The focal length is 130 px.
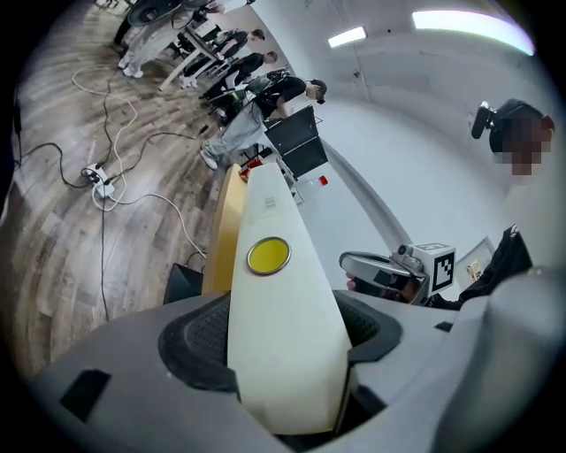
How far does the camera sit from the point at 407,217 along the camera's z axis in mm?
917

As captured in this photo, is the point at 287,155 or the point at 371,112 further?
the point at 371,112

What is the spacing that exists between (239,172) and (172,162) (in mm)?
1026

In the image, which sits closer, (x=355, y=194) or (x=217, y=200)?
(x=217, y=200)

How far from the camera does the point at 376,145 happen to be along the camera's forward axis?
56.26 inches

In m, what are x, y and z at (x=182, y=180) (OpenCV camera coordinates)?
(-0.864, -0.383, 0.952)

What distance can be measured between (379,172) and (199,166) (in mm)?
1964

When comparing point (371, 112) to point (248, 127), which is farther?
point (371, 112)

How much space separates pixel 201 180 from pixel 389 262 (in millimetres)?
1492

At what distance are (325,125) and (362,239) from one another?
2.42 m

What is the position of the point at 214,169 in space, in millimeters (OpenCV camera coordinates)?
(-830, -676, 1429)

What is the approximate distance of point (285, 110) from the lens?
107.5cm

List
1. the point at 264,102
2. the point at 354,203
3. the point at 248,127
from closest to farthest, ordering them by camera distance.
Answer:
the point at 264,102 < the point at 248,127 < the point at 354,203

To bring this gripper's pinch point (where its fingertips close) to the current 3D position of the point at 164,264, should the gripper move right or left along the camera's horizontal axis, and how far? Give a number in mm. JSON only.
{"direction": "left", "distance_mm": 702}

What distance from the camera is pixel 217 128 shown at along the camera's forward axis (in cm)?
188.9

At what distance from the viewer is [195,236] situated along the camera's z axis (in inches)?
35.31

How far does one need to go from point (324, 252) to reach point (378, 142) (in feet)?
5.57

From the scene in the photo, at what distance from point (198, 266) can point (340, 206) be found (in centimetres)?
149.6

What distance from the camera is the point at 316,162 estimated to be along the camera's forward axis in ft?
4.91

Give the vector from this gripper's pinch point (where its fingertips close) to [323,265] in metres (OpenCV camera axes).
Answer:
(0.380, 0.343, 1.145)

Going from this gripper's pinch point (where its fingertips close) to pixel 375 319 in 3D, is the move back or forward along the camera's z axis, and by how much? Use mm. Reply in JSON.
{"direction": "back", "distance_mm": 58}

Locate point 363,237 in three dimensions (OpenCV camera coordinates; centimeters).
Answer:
(77.9, 11.6, 118.3)

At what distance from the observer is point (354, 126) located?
1844mm

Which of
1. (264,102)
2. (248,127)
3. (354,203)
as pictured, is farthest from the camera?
(354,203)

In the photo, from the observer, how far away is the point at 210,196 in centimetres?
122.2

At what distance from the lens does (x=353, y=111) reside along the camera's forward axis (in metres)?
2.10

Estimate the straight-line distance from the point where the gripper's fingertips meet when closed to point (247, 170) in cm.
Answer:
38.1
